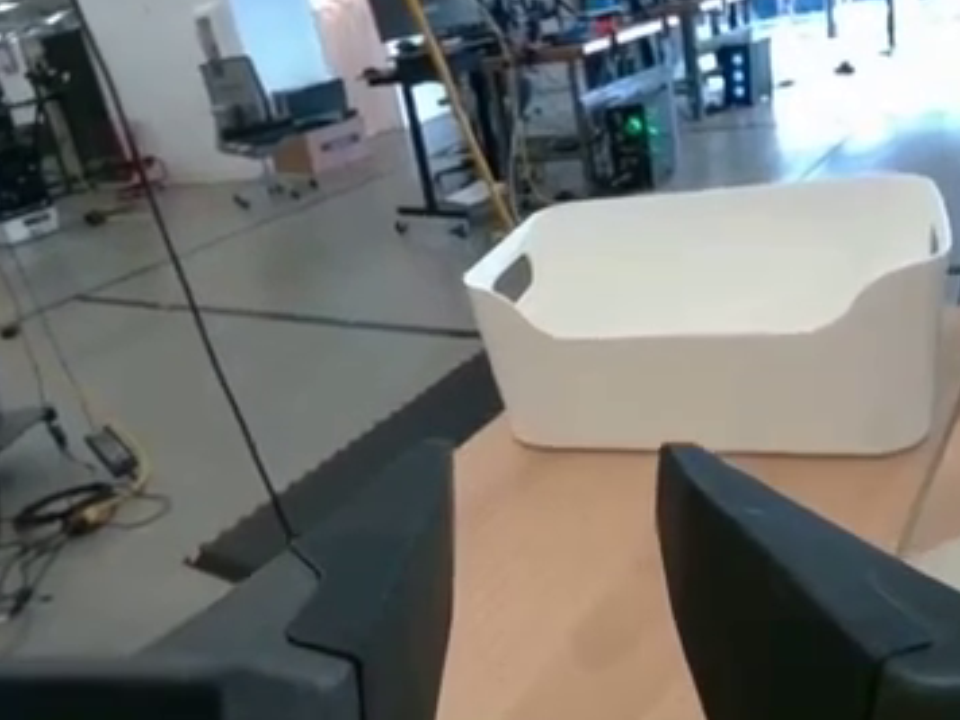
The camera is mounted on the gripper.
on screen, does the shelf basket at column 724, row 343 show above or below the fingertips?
above
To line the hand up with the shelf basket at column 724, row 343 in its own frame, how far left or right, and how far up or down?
90 millimetres to the right, 67 millimetres down
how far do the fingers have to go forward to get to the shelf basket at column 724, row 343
233 millimetres
